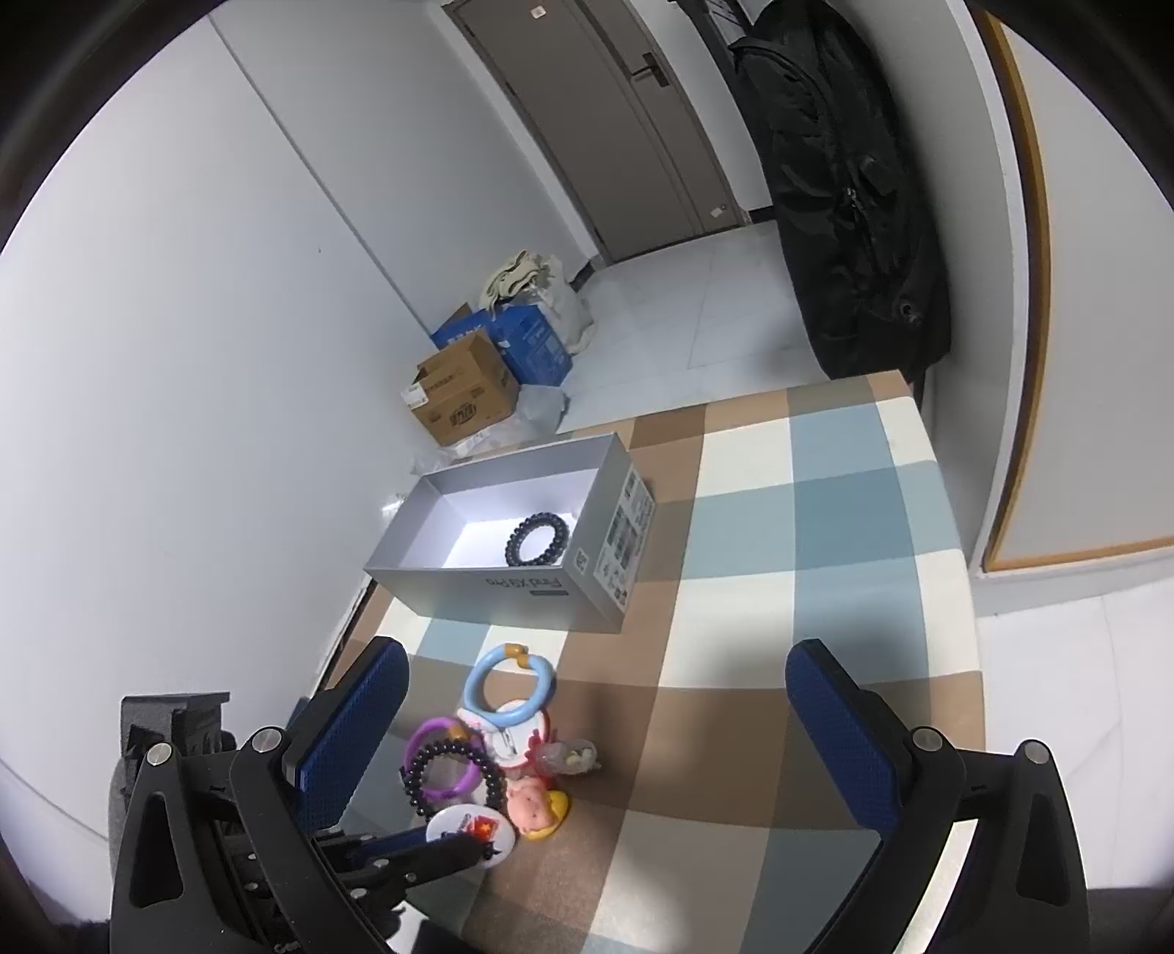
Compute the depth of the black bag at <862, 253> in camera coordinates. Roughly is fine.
0.31 meters
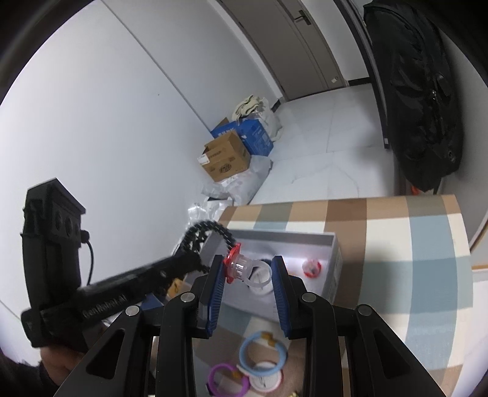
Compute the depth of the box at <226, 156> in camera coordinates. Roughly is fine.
1.08 meters
